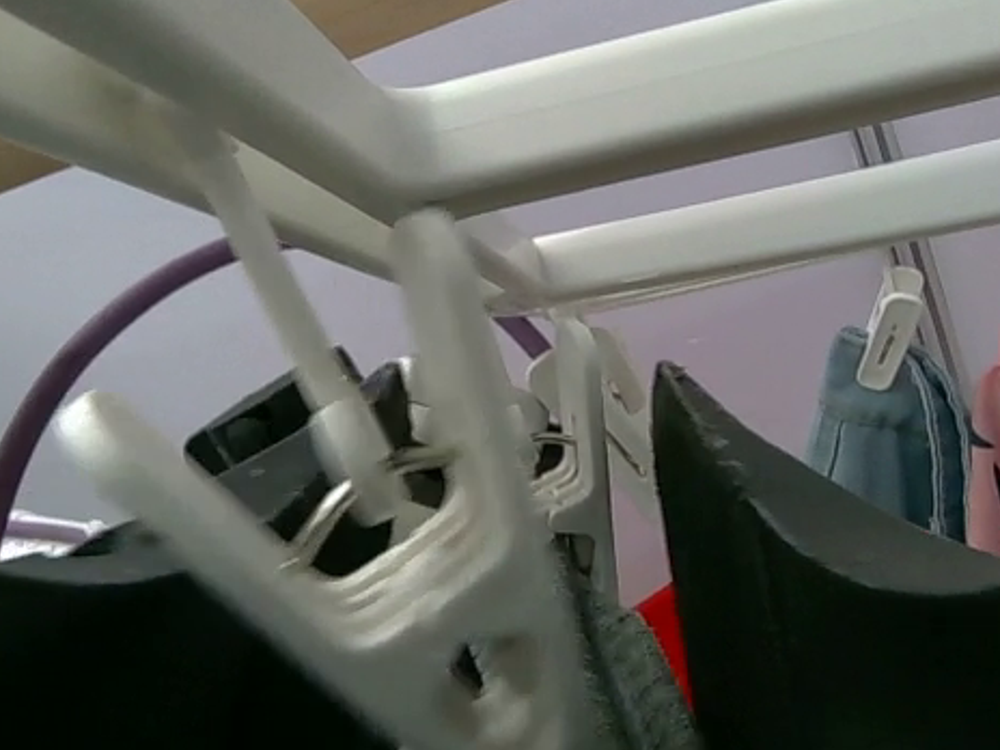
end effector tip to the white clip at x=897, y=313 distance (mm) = 222
